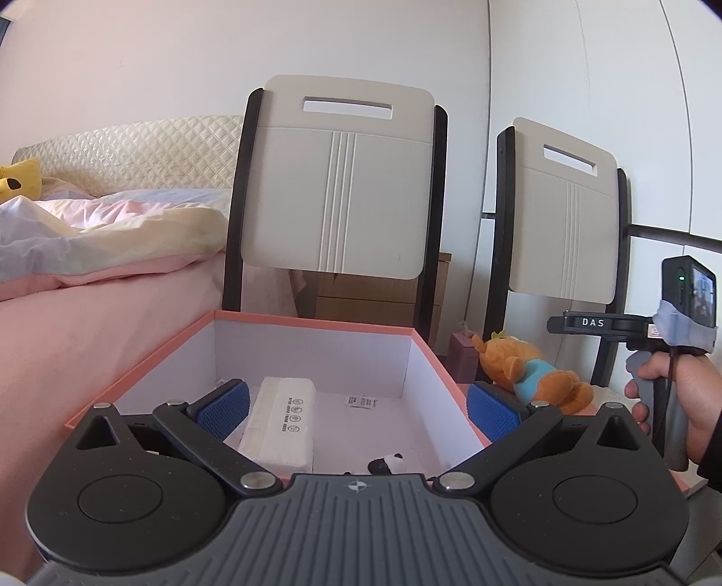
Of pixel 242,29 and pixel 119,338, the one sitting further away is pixel 242,29.
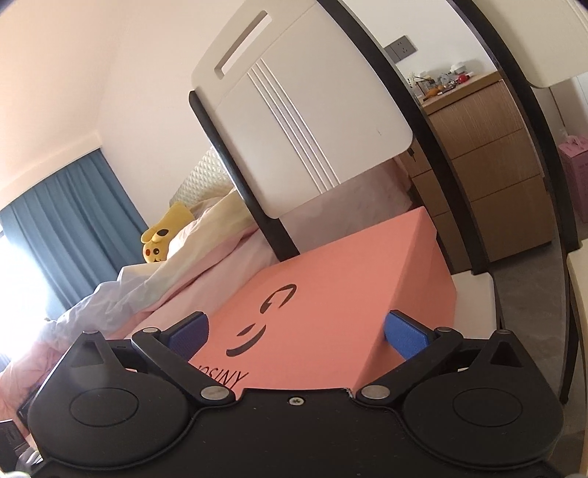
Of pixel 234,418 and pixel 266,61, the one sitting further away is pixel 266,61.
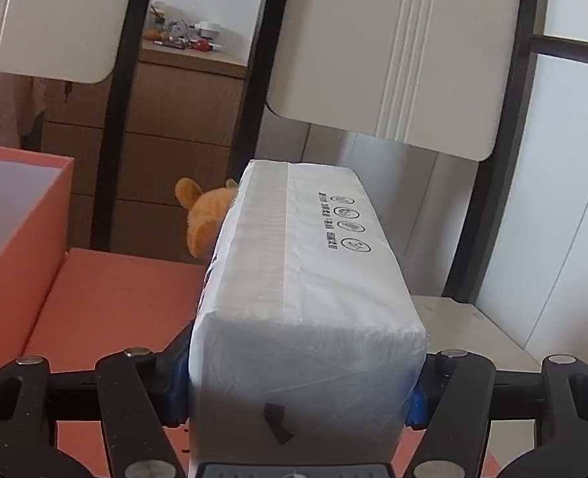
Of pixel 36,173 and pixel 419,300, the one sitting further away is pixel 419,300.
